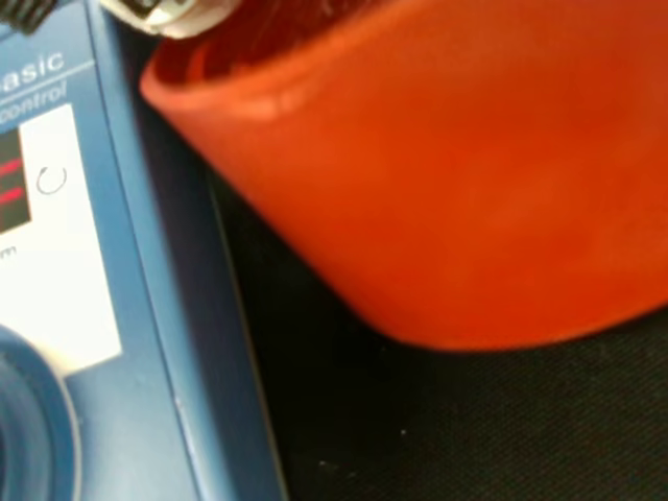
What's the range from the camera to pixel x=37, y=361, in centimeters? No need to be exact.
8 centimetres.
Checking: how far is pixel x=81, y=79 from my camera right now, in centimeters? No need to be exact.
9 centimetres.
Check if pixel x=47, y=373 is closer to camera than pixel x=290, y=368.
Yes.
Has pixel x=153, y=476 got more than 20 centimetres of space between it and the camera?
No.
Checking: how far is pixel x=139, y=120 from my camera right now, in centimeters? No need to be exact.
9 centimetres.
